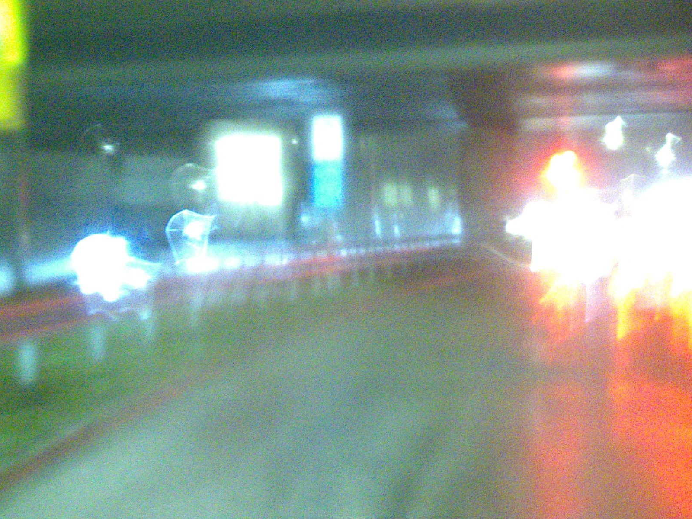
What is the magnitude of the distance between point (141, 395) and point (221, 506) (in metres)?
4.21

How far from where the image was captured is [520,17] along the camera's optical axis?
109ft

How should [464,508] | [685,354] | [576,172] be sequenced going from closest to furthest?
[464,508]
[685,354]
[576,172]

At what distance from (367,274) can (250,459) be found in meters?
19.6

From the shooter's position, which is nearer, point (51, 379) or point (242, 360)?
point (51, 379)

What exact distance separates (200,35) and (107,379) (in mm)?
24104

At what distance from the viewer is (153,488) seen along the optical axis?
29.6 feet

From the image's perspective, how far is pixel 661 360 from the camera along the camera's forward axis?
17.4 m

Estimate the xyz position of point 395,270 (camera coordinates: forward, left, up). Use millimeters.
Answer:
(29546, -992, -219)

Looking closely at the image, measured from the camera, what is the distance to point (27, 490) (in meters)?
8.71

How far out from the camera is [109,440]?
10.5m

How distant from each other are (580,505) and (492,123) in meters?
45.1

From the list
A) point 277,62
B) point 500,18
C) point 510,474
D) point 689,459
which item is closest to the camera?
point 510,474

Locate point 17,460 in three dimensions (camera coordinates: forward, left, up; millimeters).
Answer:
(9032, 1995, -1215)

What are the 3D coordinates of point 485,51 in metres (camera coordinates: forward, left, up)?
(33.54, -3.15, 4.69)

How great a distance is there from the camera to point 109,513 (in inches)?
324

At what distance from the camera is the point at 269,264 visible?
29425 mm

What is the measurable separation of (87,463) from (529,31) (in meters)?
24.9

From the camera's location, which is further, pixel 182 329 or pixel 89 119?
pixel 182 329

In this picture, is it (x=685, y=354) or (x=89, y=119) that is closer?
(x=89, y=119)

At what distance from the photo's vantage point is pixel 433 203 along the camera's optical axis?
96.7ft

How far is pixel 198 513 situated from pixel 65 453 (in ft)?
6.20

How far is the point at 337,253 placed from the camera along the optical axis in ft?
97.2
